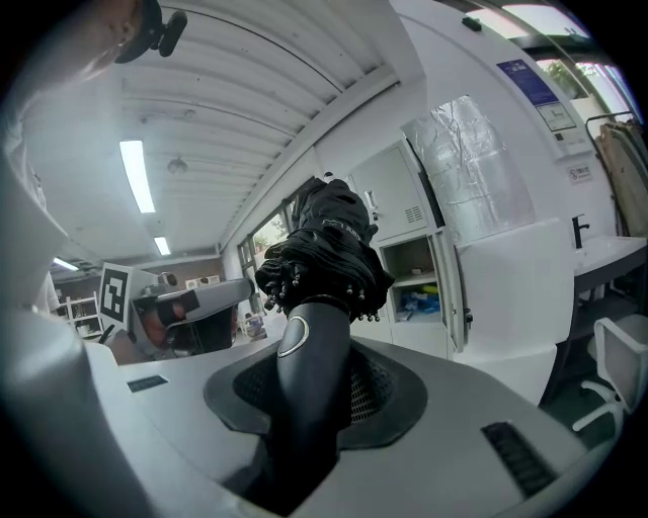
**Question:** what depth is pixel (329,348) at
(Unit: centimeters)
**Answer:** 8.0

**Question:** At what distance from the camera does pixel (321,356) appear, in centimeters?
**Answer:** 7.6

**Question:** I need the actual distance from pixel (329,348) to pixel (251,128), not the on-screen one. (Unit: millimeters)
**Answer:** 1995

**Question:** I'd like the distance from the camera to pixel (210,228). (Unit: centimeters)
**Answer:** 306.2

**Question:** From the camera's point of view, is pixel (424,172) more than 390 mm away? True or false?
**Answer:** True.

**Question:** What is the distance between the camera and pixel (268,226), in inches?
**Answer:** 115.4

